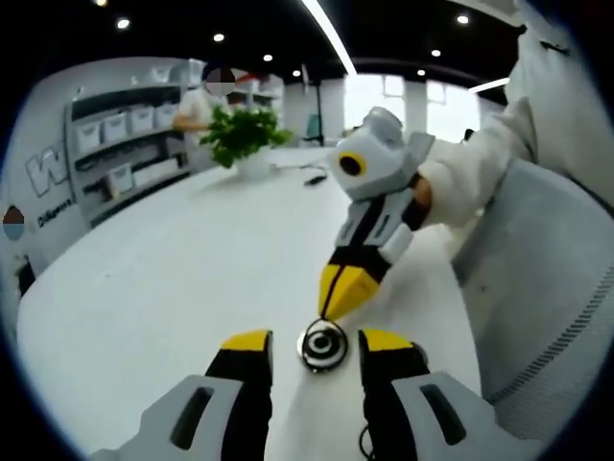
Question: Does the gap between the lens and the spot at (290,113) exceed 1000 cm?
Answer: no

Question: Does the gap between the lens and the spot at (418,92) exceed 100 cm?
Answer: yes

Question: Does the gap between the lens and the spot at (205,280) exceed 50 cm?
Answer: no

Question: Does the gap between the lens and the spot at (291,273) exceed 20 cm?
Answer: yes

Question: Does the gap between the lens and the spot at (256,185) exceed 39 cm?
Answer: yes

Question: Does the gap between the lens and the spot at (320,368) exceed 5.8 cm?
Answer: yes

